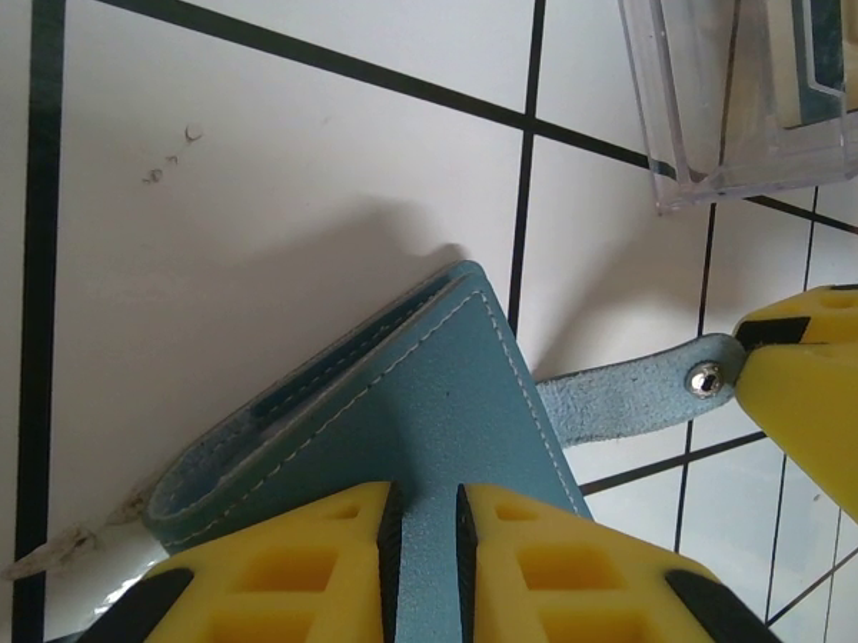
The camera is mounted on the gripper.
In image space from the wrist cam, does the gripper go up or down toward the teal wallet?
Shift up, then it points at the teal wallet.
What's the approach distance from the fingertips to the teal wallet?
12 mm along the approach axis.
